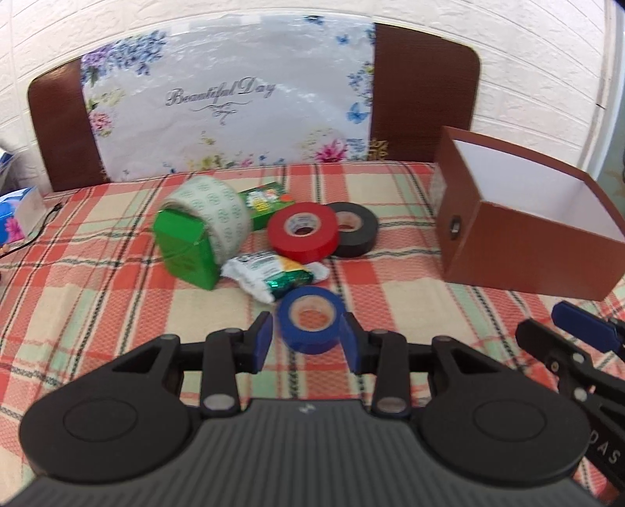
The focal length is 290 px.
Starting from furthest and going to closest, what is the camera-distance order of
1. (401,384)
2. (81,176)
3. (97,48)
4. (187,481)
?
(81,176)
(97,48)
(401,384)
(187,481)

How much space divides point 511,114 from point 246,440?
669 mm

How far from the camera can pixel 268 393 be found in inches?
7.46

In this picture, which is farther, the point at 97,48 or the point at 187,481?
the point at 97,48

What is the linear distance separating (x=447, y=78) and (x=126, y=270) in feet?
1.776

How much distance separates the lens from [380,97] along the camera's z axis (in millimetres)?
404

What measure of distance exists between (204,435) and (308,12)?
0.477m

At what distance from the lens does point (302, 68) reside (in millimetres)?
367

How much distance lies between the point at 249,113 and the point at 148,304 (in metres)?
0.310

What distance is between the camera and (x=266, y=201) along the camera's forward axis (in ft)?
1.092

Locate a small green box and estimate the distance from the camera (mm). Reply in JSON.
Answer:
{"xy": [266, 203], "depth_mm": 331}

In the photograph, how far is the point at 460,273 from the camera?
0.259 metres

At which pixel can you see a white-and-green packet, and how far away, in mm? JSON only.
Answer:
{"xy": [274, 275], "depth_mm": 234}

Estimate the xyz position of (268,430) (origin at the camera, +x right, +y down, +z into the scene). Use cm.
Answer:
(-0.7, 3.7, 5.2)

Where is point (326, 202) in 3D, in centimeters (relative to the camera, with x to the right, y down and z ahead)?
(2.8, -6.3, 36.7)

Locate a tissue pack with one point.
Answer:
(18,211)

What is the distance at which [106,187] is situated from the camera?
41.2 centimetres

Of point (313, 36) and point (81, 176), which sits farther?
point (81, 176)

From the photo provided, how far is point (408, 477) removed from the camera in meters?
0.038

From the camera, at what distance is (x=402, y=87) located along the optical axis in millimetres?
394

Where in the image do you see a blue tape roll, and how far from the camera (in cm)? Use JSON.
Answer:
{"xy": [311, 319], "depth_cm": 24.0}

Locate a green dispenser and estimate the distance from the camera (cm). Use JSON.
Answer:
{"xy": [199, 234], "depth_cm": 22.6}

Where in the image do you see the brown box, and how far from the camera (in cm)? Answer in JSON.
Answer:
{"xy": [520, 250], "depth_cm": 21.8}
